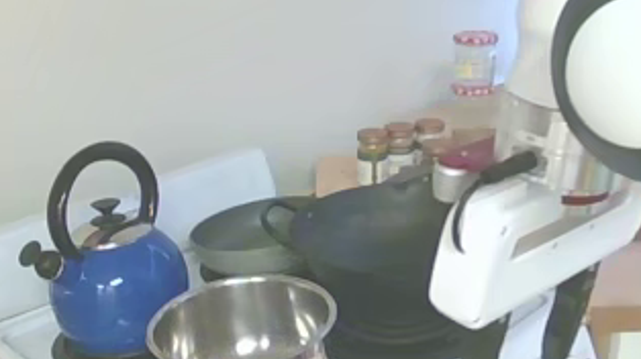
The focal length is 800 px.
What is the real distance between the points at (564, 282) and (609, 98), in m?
0.264
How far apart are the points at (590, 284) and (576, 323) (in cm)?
3.1
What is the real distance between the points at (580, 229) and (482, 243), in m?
0.103
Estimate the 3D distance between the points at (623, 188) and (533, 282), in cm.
10.4
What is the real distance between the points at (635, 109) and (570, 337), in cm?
29.1
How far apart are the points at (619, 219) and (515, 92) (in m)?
0.135
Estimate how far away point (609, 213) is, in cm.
53.5
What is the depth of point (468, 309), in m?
0.468
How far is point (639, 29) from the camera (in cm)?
32.5
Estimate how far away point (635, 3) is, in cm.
32.8
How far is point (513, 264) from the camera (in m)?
0.476
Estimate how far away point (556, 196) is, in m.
0.480
